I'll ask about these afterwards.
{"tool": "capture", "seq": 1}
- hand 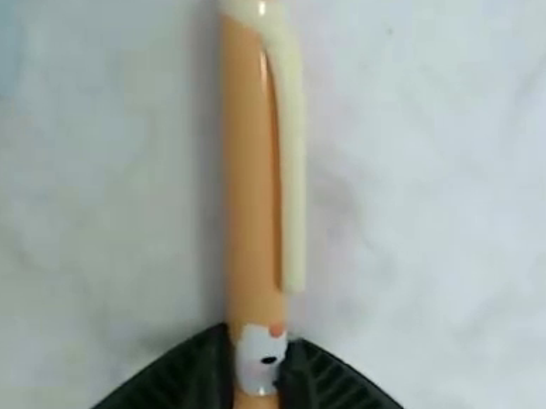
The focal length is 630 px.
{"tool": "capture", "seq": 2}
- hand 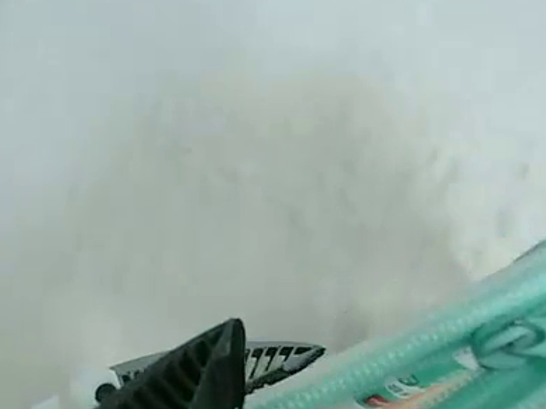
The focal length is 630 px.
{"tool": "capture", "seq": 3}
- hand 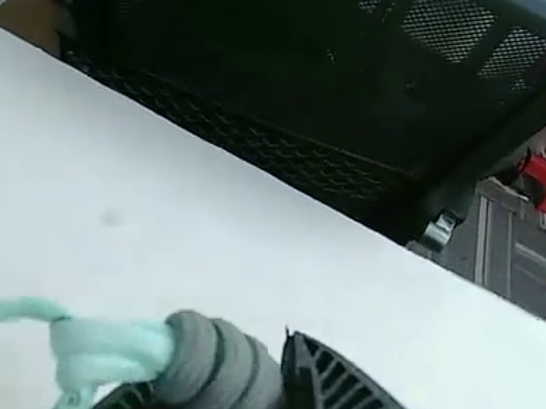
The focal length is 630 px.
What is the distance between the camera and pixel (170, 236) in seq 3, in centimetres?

About 40.8 cm from the camera.

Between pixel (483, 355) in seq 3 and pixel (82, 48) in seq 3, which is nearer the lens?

Should be pixel (483, 355) in seq 3.

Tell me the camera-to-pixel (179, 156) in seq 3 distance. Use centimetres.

Depth: 45.7 cm.

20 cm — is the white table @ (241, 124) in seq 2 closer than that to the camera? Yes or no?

no

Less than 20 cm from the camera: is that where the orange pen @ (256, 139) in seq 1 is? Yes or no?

yes

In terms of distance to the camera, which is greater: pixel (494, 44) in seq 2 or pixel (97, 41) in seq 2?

Pixel (97, 41) in seq 2 is further.

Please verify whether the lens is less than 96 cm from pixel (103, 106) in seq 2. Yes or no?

yes

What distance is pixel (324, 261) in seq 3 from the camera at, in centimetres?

Roughly 44.4 cm.

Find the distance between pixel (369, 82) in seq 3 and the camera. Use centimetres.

It's about 57.2 cm away.

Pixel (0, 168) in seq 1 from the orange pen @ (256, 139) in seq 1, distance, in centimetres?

Estimated: 5.1 cm.

